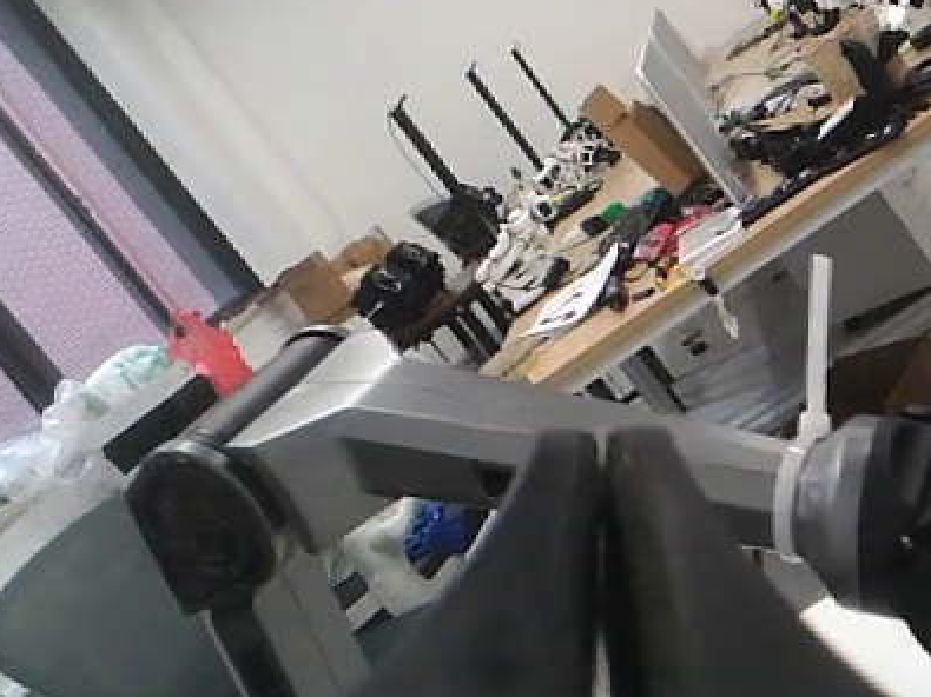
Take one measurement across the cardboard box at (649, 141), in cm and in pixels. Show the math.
Real size ≈ 27.4 cm
Endpoints: (597, 89), (690, 182)
Apparent size = √((690 - 597)² + (182 - 89)²) = 132 px
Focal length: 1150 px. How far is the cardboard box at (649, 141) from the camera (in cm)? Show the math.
Distance from the camera = focal length · real size / apparent size = 1150 · 27.4 / 132 = 238.7 cm
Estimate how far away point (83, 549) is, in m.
2.422
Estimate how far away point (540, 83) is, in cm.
518.1
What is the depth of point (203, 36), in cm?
555.9
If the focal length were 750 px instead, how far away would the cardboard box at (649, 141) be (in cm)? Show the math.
Distance from the camera = focal length · real size / apparent size = 750 · 27.4 / 132 = 155.7 cm
